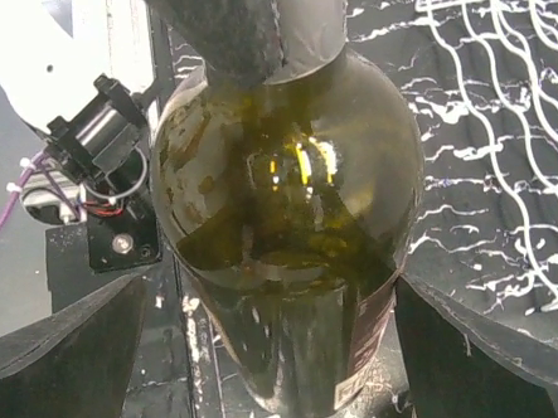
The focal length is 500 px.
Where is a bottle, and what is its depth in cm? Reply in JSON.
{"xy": [287, 179], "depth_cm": 9.8}
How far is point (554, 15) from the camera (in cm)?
57.5
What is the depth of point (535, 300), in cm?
45.4
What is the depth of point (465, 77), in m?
0.547
